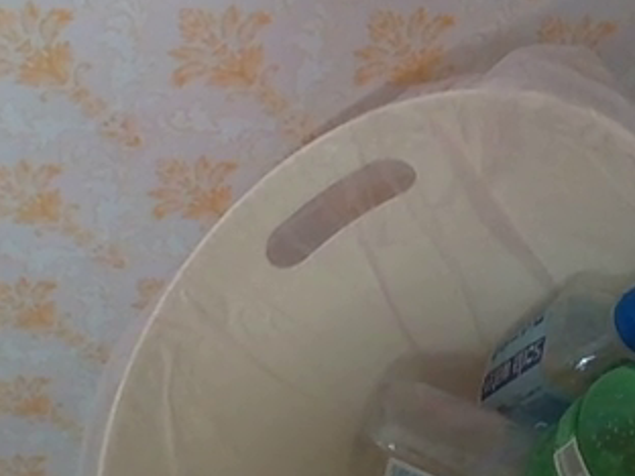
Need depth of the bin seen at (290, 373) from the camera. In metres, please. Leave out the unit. 0.442
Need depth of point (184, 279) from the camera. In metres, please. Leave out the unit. 0.395
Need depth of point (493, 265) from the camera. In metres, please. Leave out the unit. 0.442
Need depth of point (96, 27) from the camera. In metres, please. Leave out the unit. 0.379
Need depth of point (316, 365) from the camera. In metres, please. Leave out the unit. 0.452
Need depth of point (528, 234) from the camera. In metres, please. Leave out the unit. 0.413
